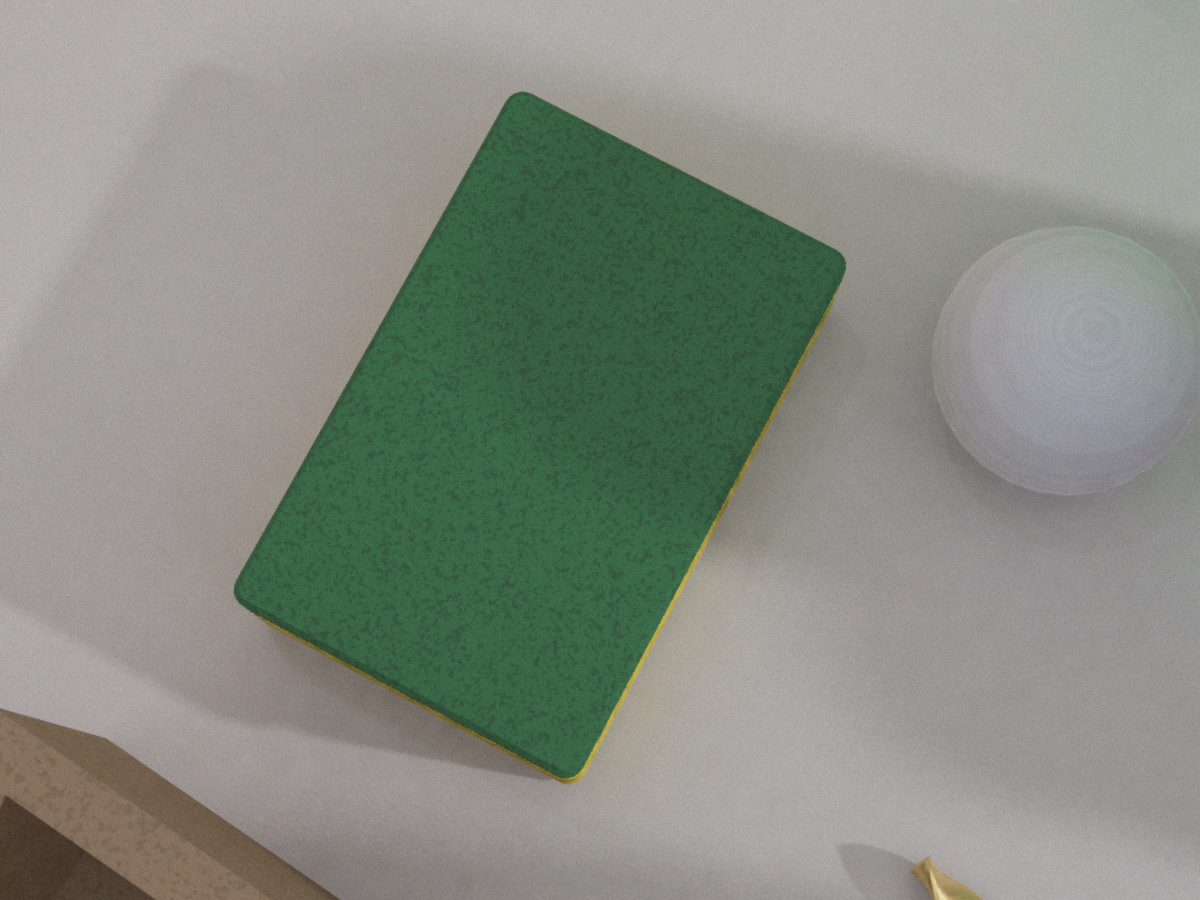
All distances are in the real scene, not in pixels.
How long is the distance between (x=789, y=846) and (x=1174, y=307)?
10.6 cm

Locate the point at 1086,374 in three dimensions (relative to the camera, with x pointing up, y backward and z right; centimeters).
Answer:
(1.1, -36.5, 7.3)

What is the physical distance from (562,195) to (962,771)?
0.11 metres

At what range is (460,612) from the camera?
0.37 m

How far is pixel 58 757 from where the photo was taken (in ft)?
1.06

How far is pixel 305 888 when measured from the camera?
37.0 centimetres

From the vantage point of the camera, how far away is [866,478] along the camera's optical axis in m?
0.41

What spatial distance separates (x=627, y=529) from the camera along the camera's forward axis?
373mm

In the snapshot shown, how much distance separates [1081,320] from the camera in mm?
366

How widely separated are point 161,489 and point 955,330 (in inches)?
5.27

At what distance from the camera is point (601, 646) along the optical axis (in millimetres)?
370

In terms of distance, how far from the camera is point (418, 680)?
0.37 meters

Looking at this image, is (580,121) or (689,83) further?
(689,83)

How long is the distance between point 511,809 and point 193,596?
6.3 cm

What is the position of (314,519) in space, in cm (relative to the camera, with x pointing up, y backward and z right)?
(-1.1, -37.4, -4.4)

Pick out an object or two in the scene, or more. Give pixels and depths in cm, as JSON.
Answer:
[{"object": "ball", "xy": [1068, 360], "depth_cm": 36.5}]

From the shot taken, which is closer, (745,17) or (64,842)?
(64,842)
